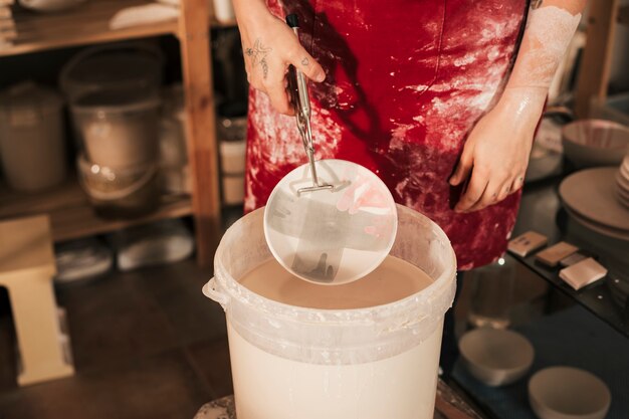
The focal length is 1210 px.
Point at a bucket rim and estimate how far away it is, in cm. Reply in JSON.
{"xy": [337, 312], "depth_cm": 148.8}
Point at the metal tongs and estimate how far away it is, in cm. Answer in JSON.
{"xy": [302, 111], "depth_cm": 169.0}
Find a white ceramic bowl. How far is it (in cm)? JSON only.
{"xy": [495, 355], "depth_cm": 256.4}
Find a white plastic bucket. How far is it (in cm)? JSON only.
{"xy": [119, 128], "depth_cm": 293.5}
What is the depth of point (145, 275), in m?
3.126
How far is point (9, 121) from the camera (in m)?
2.925
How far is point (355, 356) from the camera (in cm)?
151.5
